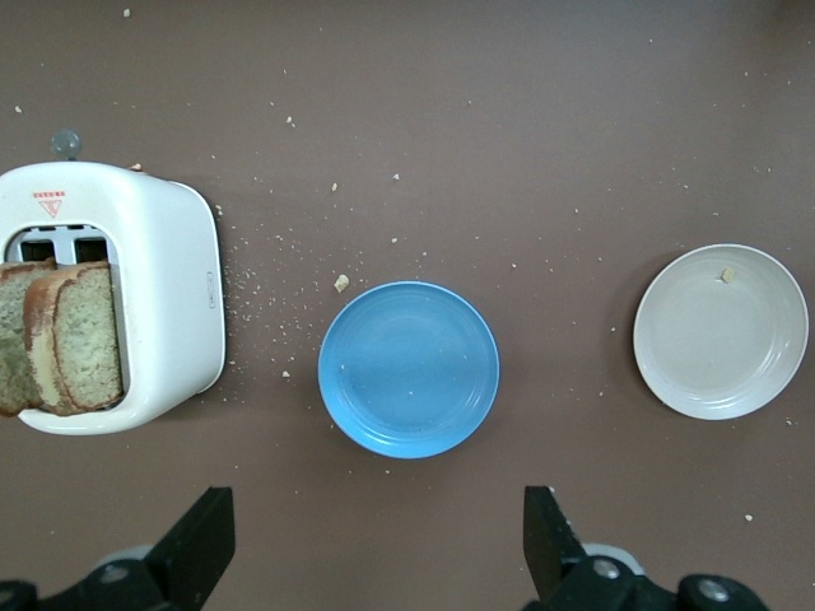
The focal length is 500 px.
Question: Could you estimate how far the white toaster is from the camera? Report lengths in centimeters.
Answer: 38.1

Question: With the gripper opened to 5 cm, will the bread slice at pixel (71, 346) fit between the fingers? (Y/N)
Answer: N

Question: Length of the bread slice at pixel (71, 346) (longest side)? Report lengths in centimeters.
Answer: 10.3

Question: Farther one, the bread slice at pixel (71, 346) or the plate at pixel (722, 321)?
Answer: plate

Question: how far apart the plate at pixel (722, 321) and the white toaster at pixel (71, 213)
Report lengths in centimeters.
Answer: 64.7

